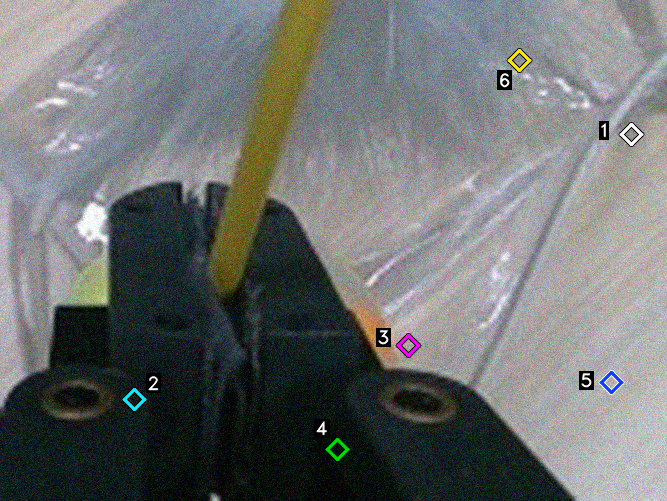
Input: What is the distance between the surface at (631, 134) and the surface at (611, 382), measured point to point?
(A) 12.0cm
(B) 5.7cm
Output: (A)
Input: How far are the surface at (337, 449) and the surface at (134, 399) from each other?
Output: 1.7cm
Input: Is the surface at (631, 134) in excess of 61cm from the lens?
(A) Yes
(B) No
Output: (B)
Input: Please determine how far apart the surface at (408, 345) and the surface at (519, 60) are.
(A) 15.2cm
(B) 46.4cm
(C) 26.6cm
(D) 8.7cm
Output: (A)
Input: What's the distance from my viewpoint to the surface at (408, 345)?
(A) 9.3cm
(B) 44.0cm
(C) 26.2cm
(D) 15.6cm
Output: (B)
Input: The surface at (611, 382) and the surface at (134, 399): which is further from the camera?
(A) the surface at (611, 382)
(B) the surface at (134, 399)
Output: (A)
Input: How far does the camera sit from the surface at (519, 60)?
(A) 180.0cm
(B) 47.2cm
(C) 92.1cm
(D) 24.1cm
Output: (B)
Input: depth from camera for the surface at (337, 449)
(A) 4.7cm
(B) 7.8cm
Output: (B)
